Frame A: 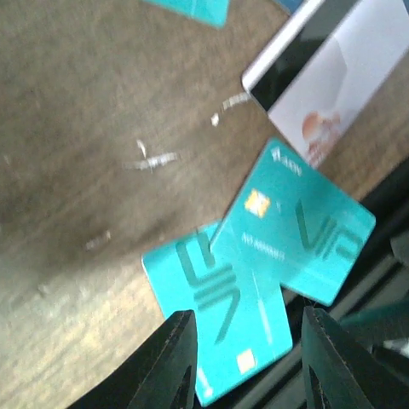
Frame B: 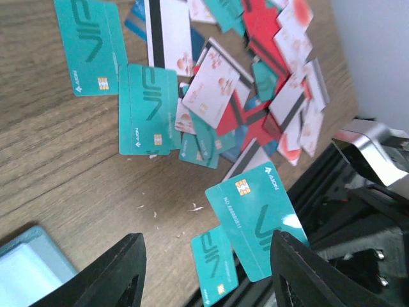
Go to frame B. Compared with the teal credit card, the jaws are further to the right in the image.
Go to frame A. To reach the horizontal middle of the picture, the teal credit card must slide left.
